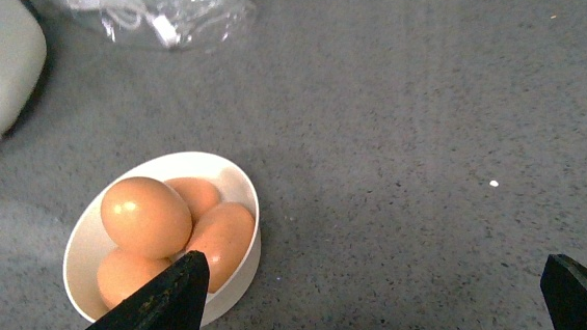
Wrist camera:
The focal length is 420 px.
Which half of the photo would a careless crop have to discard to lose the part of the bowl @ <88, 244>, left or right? Left.
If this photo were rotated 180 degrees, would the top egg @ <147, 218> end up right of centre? Yes.
